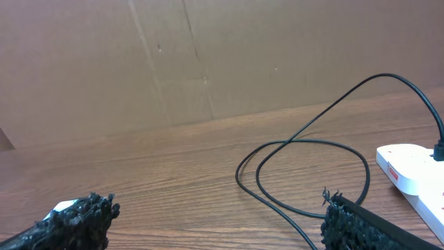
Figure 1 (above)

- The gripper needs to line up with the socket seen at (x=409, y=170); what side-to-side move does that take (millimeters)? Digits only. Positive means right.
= 227
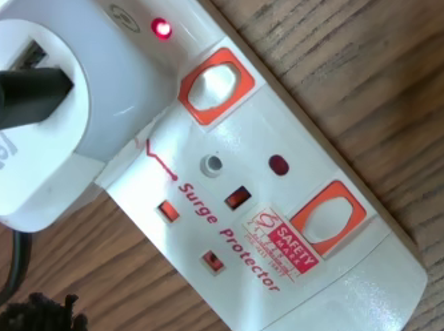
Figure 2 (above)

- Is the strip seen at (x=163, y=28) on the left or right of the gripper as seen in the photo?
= left
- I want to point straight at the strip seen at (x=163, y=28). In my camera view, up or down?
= up
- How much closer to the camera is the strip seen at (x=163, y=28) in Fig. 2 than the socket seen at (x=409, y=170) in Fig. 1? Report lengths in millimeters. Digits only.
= 137
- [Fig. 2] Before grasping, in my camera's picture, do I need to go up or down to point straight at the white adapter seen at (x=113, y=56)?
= up
